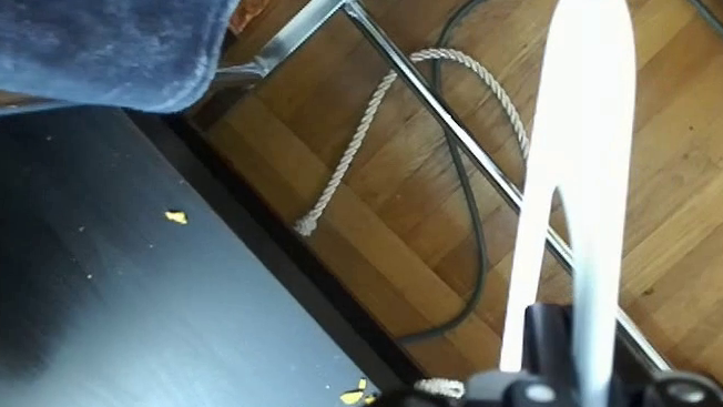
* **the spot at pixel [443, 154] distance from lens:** 98.8 cm
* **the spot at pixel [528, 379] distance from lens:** 12.6 cm
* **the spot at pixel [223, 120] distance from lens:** 102.5 cm
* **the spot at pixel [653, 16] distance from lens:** 92.8 cm
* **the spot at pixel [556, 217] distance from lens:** 94.0 cm
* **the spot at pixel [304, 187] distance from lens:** 102.5 cm
